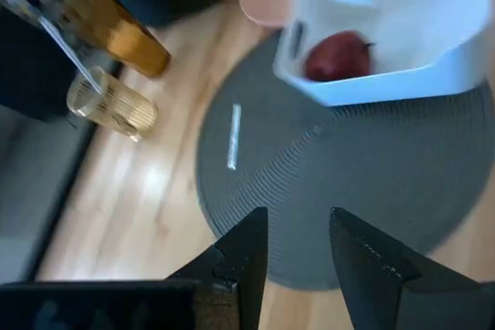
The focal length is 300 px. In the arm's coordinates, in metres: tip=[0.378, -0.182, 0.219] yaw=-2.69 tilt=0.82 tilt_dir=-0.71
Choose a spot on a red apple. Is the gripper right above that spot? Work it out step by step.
Red apple: at (337, 60)
Going straight down, the gripper lands at: (369, 263)
Error right in the image ≈ 0.000 m
Error up in the image ≈ 0.203 m
Image right, in the arm's axes = (cos(yaw), sin(yaw)) = (cos(-2.69), sin(-2.69)) = (-0.900, -0.436)
Image up, in the arm's axes = (-sin(yaw), cos(yaw)) = (0.436, -0.900)
Move = error right · image right + error up · image up = 0.000 · (-0.900, -0.436) + 0.203 · (0.436, -0.900) = (0.089, -0.183) m
New position = tip + move = (0.378, -0.182) + (0.089, -0.183) = (0.467, -0.365) m
Length of the move = √(0.089² + (-0.183)²) = 0.203 m
Lined up (within 0.02 m)? 0.203 ≥ 0.02, so no
